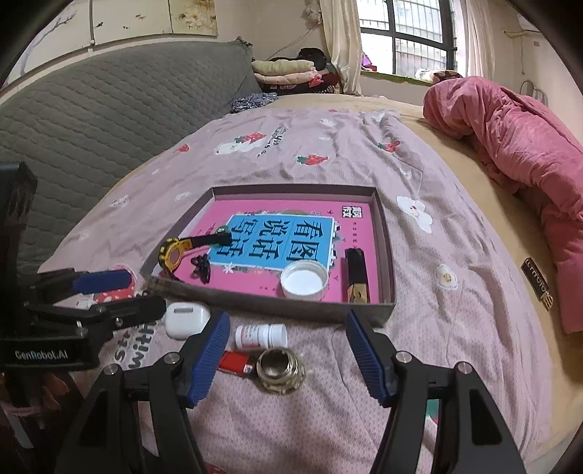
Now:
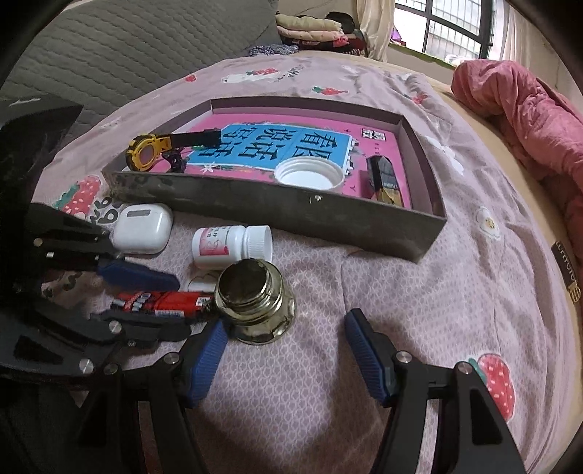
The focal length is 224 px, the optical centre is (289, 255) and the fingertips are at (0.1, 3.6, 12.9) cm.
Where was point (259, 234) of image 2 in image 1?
[278, 333]
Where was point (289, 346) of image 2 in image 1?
[305, 390]
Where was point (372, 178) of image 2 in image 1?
[348, 272]
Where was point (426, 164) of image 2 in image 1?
[389, 249]
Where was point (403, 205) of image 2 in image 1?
[368, 296]
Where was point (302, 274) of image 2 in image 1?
[307, 347]
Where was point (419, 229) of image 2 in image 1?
[378, 312]
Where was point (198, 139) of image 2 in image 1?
[213, 240]
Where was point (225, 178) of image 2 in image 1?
[248, 293]
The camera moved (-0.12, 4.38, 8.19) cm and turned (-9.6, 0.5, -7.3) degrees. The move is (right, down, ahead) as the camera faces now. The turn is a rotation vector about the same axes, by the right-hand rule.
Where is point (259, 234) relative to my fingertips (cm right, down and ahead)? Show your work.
In image 1: (278, 333)
Lens distortion: too large to triangulate
Depth ≈ 12.2 cm
Right of the camera = (x − centre x) × depth / focal length = (259 − 289) × 12.2 / 224 = -1.6 cm
Down from the camera = (y − centre y) × depth / focal length = (234 − 255) × 12.2 / 224 = -1.1 cm
From the fingertips = (right, down, depth) − fingertips = (-1.6, -1.1, 12.2) − (0.1, 3.6, 12.9) = (-1.7, -4.7, -0.7) cm
Between the fingers? no
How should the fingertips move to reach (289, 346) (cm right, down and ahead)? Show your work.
In image 1: (305, 390)
Lens distortion: too large to triangulate
Depth ≈ 11.3 cm
Right of the camera ≈ 0.0 cm
Down from the camera ≈ 4.9 cm
From the fingertips = (right, down, depth) − fingertips = (0.0, 4.9, 11.3) − (0.1, 3.6, 12.9) = (-0.1, 1.3, -1.6) cm
Between the fingers? yes
